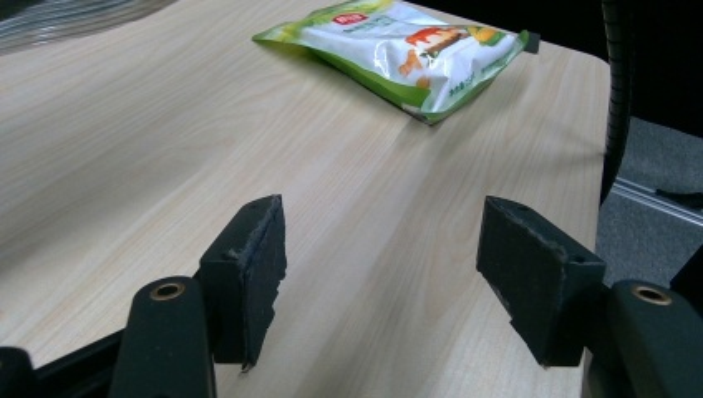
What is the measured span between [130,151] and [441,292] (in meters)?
0.207

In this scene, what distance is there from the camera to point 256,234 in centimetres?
7.9

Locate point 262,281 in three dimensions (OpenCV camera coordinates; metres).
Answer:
(-0.019, 0.018, 0.079)

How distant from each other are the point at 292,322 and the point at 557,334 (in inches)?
4.64

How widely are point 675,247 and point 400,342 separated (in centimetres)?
124.0

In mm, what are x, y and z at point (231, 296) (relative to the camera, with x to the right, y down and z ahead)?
(-23, 19, 69)

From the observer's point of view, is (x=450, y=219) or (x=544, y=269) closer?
(x=544, y=269)

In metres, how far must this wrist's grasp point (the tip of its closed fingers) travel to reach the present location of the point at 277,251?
0.036

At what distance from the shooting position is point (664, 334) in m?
0.055

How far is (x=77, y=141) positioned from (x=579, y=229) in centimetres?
31.8

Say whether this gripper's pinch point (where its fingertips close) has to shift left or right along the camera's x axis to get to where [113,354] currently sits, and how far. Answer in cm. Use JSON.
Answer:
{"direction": "left", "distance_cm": 5.2}

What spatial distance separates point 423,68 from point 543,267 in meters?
0.206

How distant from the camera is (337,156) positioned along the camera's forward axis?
239 mm

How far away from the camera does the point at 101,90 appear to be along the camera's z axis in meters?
0.268

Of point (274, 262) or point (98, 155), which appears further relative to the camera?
point (98, 155)

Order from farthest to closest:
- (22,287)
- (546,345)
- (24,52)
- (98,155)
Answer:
(24,52) > (98,155) > (22,287) > (546,345)

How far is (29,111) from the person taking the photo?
0.246 m

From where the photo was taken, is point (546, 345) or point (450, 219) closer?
point (546, 345)

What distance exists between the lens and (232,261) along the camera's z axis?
6.8 centimetres

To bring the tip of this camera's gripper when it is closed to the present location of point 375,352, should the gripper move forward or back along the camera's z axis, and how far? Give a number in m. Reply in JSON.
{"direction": "forward", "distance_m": 0.045}

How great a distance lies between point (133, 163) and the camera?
0.222m

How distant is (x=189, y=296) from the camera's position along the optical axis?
0.064 m

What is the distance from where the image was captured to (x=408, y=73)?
257 millimetres

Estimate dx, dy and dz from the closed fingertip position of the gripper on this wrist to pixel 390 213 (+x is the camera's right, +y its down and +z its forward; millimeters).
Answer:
(13, 2, 98)

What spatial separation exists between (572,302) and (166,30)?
1.264 feet

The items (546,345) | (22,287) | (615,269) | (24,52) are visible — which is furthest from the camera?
(615,269)

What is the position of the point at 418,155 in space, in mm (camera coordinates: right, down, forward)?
(47, -30, 246)
